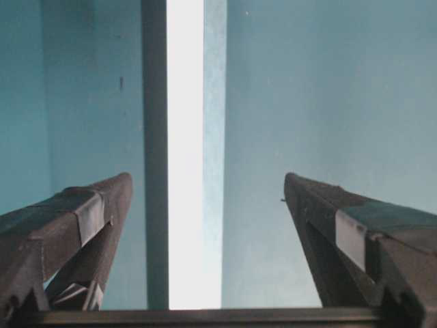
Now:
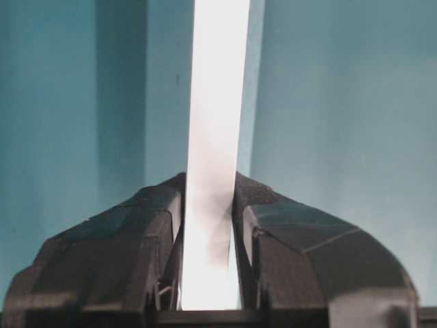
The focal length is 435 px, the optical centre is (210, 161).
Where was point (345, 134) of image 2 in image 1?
[345, 131]
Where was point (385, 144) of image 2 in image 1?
[400, 141]
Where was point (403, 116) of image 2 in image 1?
[421, 102]
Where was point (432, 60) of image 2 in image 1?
out of view
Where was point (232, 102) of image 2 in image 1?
moved
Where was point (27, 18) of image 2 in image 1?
out of view
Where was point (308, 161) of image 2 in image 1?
[299, 170]
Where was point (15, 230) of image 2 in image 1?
out of view
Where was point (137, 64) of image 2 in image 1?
[60, 52]
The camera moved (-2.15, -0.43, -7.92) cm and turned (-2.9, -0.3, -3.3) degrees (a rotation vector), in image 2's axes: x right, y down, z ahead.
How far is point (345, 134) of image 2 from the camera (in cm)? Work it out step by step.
Same point in image 1: (345, 131)
Lens distortion: small
Without the rotation = (345, 131) rotated by (2.9, 0.3, 3.3) degrees = (350, 117)
Disparity in y = 117 - 134 = -17 px
Pixels from centre = 117 - 161 = -44 px
Depth = (focal length · move down - pixels from centre · move ahead) / disparity = (435 · (-0.43) - (-44) · (-7.92)) / (-17) = (-187.05 - 348.48) / (-17) = -535.53 / (-17) = 31.5 cm
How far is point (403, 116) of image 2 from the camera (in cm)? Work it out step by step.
Same point in image 1: (421, 102)
Lens distortion: small
Without the rotation = (421, 102) rotated by (2.9, 0.3, 3.3) degrees = (429, 92)
Disparity in x = 429 - 403 = 26 px
Pixels from centre = 429 - 210 = 219 px
Depth = (focal length · move right - pixels from centre · move ahead) / disparity = (435 · (-2.15) - 219 · (-7.92)) / 26 = (-935.25 - (-1734.48)) / 26 = 799.23 / 26 = 30.7 cm
